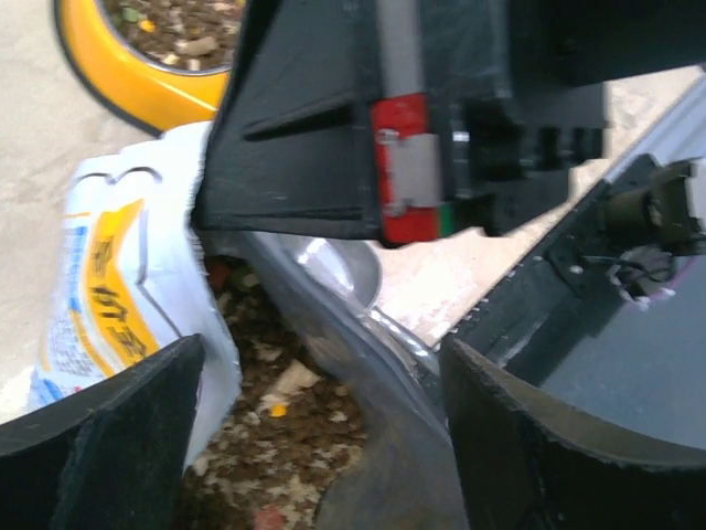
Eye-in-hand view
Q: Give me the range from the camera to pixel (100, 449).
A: The depth is 83 millimeters.
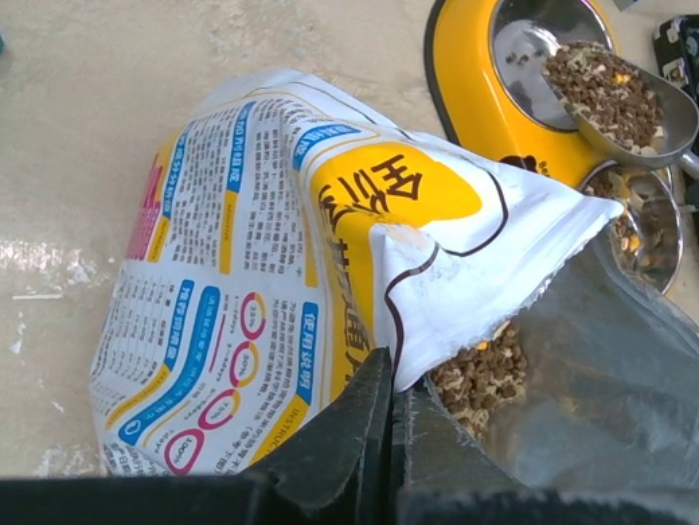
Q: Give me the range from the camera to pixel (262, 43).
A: The depth is 452 millimeters.
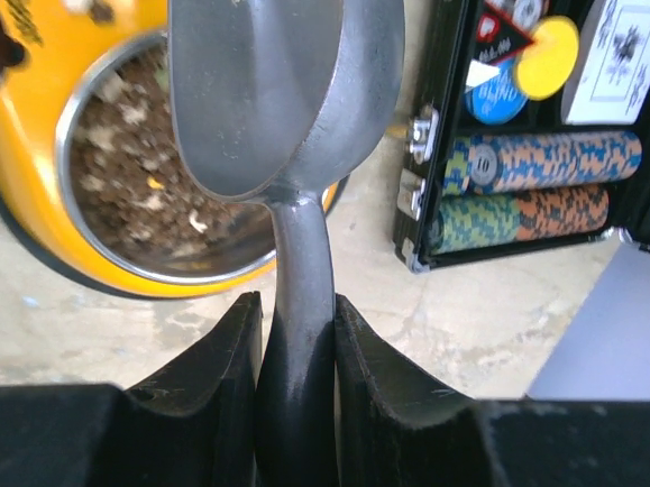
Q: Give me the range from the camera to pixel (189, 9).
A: The depth is 158 millimeters.
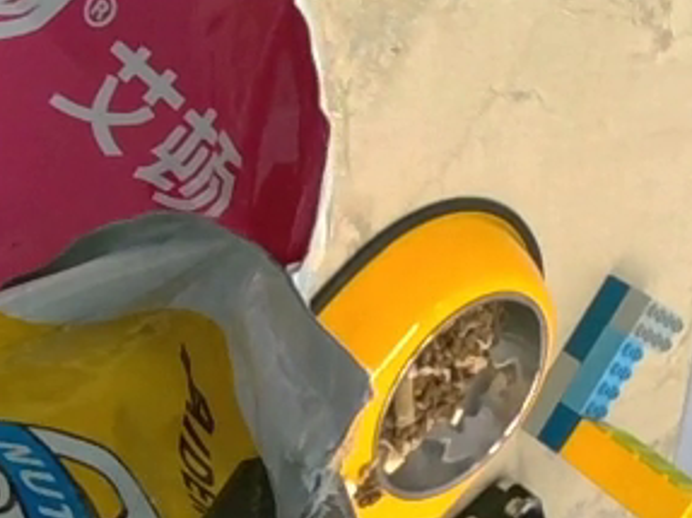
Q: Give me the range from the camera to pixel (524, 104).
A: The depth is 591 millimeters.
